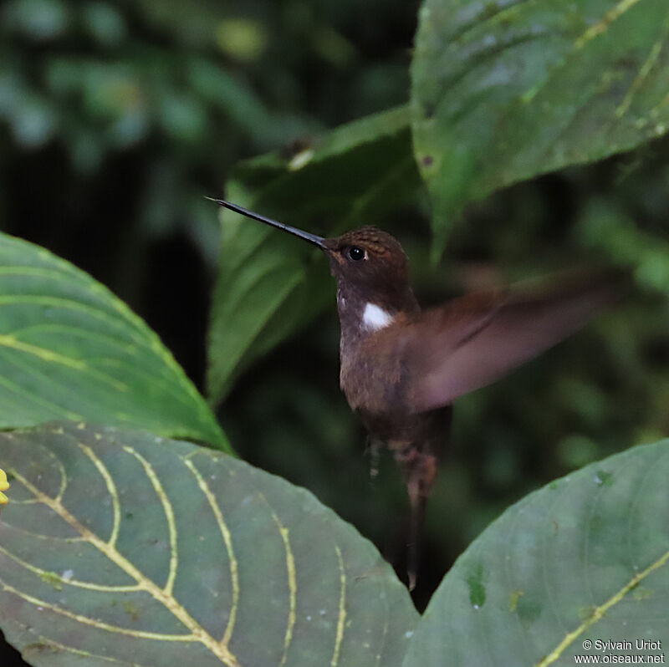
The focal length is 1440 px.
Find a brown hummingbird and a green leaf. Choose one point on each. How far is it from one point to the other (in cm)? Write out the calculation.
Brown hummingbird: pixel (430, 346), depth ≈ 32.9 cm
Green leaf: pixel (285, 262), depth ≈ 41.3 cm
Offset in the image plane ≈ 4.3 cm
Depth offset = 41.3 - 32.9 = 8.4 cm
Straight-line distance = sqrt(offset in the image plane^2 + depth offset^2) = sqrt(4.3^2 + 8.4^2) = 9.4 cm
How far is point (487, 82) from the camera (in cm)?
37.0
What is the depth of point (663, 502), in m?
0.337
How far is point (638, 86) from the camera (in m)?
0.367
